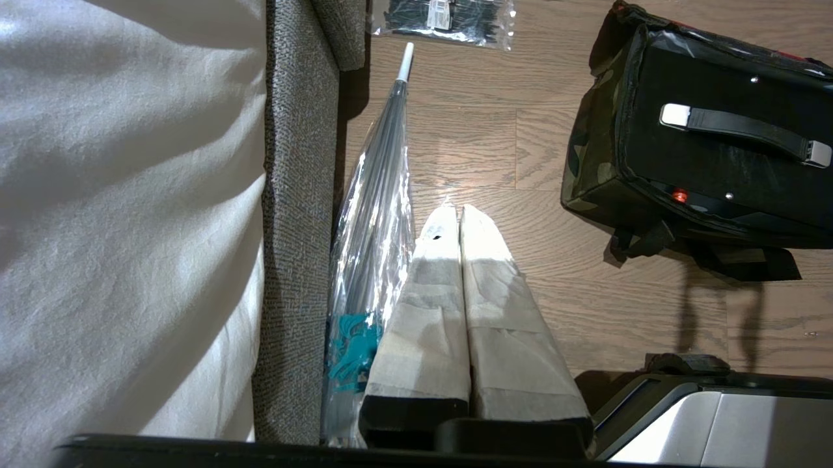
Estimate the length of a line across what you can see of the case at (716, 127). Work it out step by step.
Actual size ~ 28.9 cm
Opposite edges: (685, 254), (739, 40)
Size in the image = sqrt((739 - 685)**2 + (254 - 40)**2) = 221 px
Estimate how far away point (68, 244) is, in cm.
14.8
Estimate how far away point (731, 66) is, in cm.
50.5
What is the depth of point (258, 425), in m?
0.318
